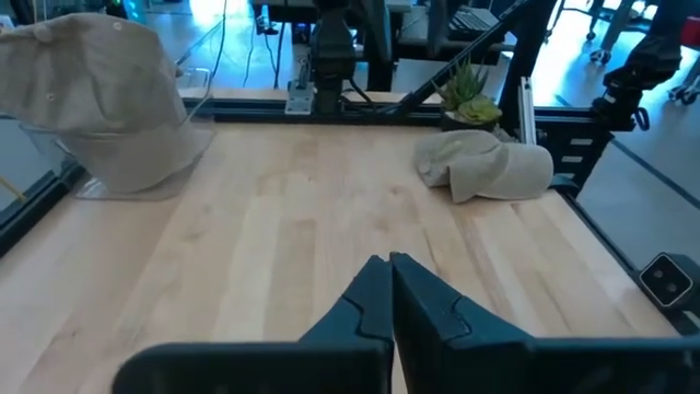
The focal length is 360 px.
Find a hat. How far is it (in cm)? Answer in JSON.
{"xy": [492, 169], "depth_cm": 51.3}
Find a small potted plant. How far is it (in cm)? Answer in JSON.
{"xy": [473, 113], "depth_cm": 61.7}
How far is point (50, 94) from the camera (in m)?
0.39
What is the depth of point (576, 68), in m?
3.75
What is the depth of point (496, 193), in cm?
52.0
